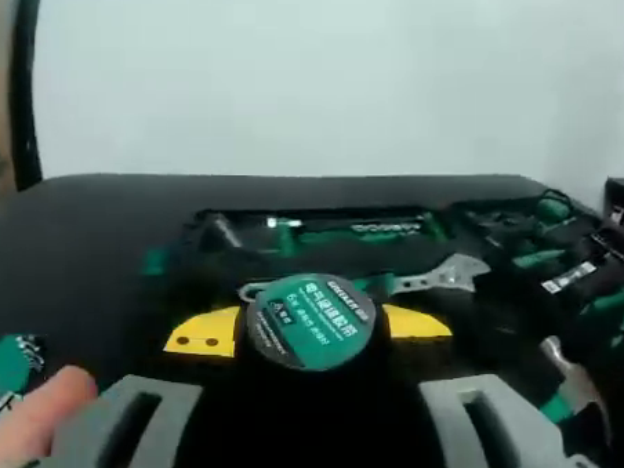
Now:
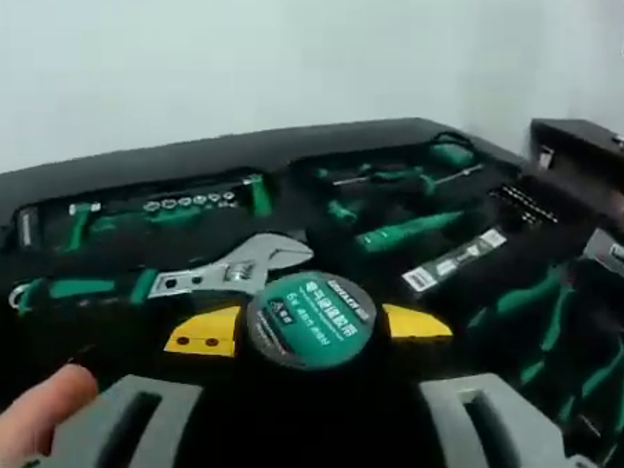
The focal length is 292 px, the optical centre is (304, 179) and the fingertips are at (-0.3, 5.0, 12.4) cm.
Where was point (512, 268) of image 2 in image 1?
[600, 285]
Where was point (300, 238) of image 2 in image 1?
[480, 258]
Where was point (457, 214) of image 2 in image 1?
[562, 251]
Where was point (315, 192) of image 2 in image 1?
[474, 229]
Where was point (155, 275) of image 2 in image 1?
[393, 278]
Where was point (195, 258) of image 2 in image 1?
[414, 268]
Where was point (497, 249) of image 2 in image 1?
[591, 273]
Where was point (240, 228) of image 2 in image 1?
[436, 250]
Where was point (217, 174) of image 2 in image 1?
[394, 209]
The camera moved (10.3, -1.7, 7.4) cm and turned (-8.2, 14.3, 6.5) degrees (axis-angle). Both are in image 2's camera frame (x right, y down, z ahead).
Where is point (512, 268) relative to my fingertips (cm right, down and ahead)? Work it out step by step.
Match in image 1: (600, 285)
Lens distortion: too large to triangulate
Estimated depth: about 15.4 cm
Right of the camera: about 14.1 cm
Down from the camera: about 6.0 cm
From the fingertips = (right, down, depth) - fingertips = (14.1, 6.0, 15.4) - (-0.3, 5.0, 12.4) = (14.4, 1.0, 3.0) cm
Between the fingers? no
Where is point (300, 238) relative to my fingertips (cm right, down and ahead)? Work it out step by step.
Match in image 1: (480, 258)
Lens distortion: too large to triangulate
Estimated depth: about 18.7 cm
Right of the camera = (x - centre x) * depth / focal length = (300 - 304) * 18.7 / 292 = -0.3 cm
Down from the camera = (y - centre y) * depth / focal length = (238 - 179) * 18.7 / 292 = 3.8 cm
From the fingertips = (right, down, depth) - fingertips = (-0.3, 3.8, 18.7) - (-0.3, 5.0, 12.4) = (0.0, -1.2, 6.3) cm
Between the fingers? no
